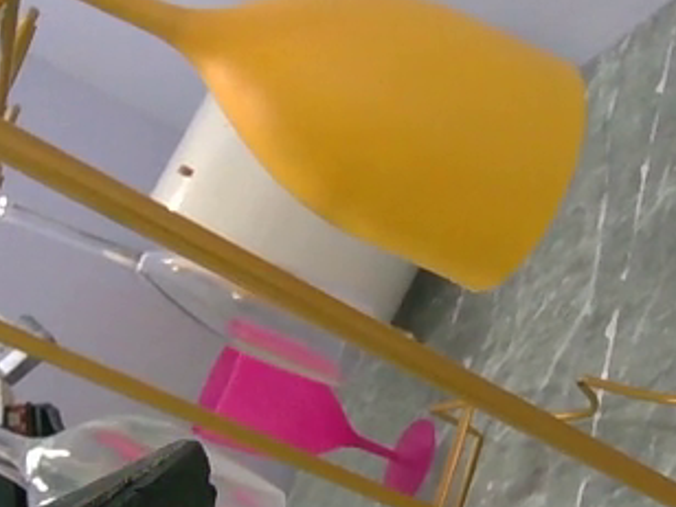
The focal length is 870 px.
Prompt: So which is further, pixel (369,235) or pixel (295,387)? Return JSON.
Response: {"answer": "pixel (295,387)"}

Prompt: Which is closer to the camera if you compare pixel (365,218) and pixel (369,415)? Return JSON.
Response: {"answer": "pixel (365,218)"}

Prompt: Tell me the distance from the camera to pixel (275,277). (Unit: millimeters) Return JSON.
Response: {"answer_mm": 256}

Prompt: dist pixel (321,262) to pixel (431,415) (millimeters)? Return JSON.
Response: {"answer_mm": 153}

Prompt: Could you estimate how far pixel (321,262) is from the camera (millimeters)? Return JSON.
Response: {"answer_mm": 716}

